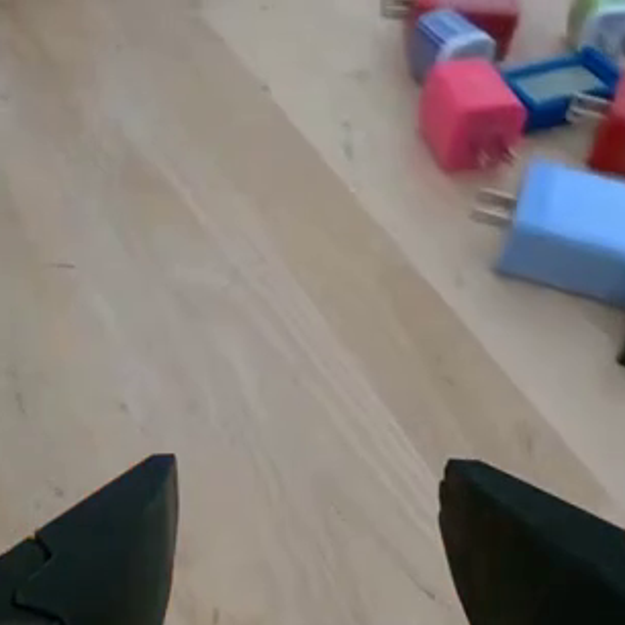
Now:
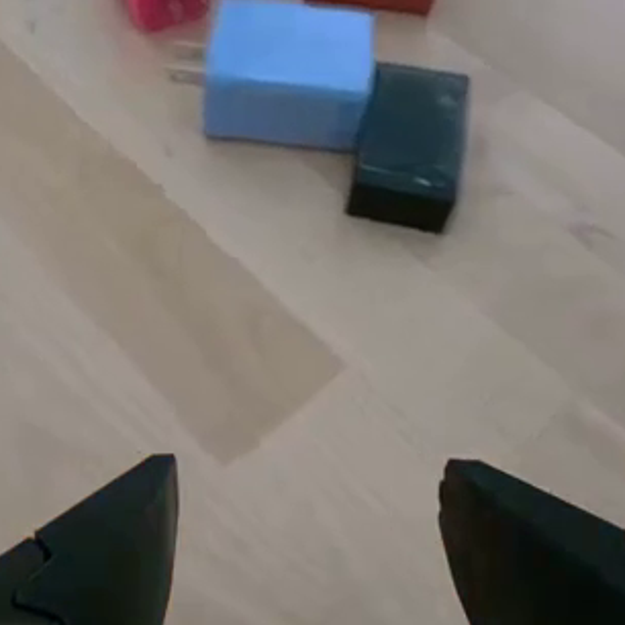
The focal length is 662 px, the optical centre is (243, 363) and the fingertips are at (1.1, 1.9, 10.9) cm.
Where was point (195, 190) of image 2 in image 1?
[481, 320]
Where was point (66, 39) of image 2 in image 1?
[376, 167]
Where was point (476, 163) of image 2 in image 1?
out of view
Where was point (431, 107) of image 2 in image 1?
out of view
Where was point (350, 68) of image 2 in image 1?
out of view
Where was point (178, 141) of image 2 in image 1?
[469, 273]
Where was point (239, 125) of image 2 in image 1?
[532, 268]
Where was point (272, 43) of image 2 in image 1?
[577, 206]
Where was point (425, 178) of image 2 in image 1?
out of view
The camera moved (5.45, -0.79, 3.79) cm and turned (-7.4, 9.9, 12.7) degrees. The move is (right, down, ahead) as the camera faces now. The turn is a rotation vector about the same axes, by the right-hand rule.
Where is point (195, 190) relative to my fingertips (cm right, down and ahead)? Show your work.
Match in image 1: (481, 320)
Lens distortion: small
With the camera's turn undone = (481, 320) rotated by (7.4, -9.9, -12.7) degrees = (339, 199)
Parallax in x = 339 - 195 = 144 px
Pixels from centre = 339 - 243 = 96 px
Depth = (focal length * move right - pixels from centre * move ahead) / parallax = (662 * 5.45 - 96 * 3.79) / 144 = (3607.9 - 363.84) / 144 = 3244.06 / 144 = 22.5 cm
Right of the camera = (x - centre x) * depth / focal length = (195 - 243) * 22.5 / 662 = -1.6 cm
Down from the camera = (y - centre y) * depth / focal length = (190 - 363) * 22.5 / 662 = -5.9 cm
Offset = (right, down, depth) - fingertips = (-1.6, -5.9, 22.5) - (1.1, 1.9, 10.9) = (-2.7, -7.8, 11.6) cm
Between the fingers? no
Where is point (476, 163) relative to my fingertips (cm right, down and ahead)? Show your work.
Match in image 1: out of view, so can't triangulate
Depth ≈ 23.4 cm
Right of the camera = (x - centre x) * depth / focal length = (476 - 243) * 23.4 / 662 = 8.2 cm
Down from the camera = (y - centre y) * depth / focal length = (163 - 363) * 23.4 / 662 = -7.1 cm
Offset = (right, down, depth) - fingertips = (8.2, -7.1, 23.4) - (1.1, 1.9, 10.9) = (7.1, -9.0, 12.5) cm
Between the fingers? no
